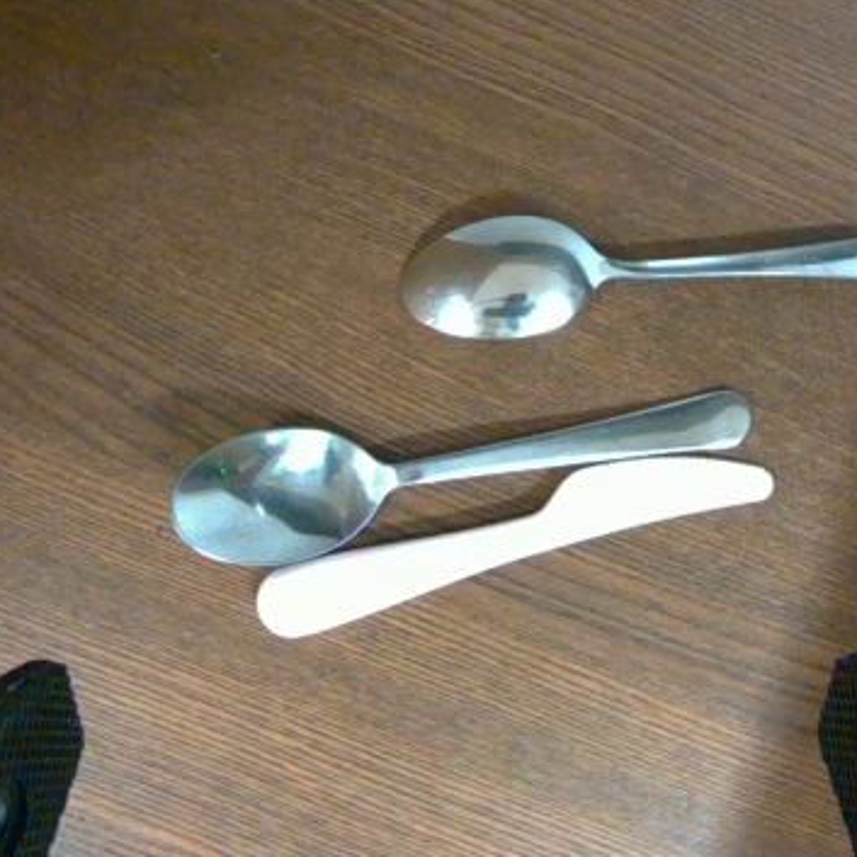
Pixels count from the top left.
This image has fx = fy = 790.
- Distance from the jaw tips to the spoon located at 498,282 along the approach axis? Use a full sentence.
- The forward distance from the fingertips along the gripper's axis to the spoon located at 498,282 is 18.8 cm.
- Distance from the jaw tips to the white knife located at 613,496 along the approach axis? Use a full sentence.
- The forward distance from the fingertips along the gripper's axis to the white knife located at 613,496 is 15.6 cm.
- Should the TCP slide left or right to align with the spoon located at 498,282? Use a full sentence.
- Measured against the claw, the spoon located at 498,282 lies right.
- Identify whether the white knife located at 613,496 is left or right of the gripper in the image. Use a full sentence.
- The lateral correction needed for the white knife located at 613,496 is to the right.
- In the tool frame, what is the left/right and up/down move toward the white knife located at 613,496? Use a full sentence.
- In the gripper's own frame, pointing the fingers straight at the white knife located at 613,496 calls for a shift of 5.2 cm right and 6.6 cm down.
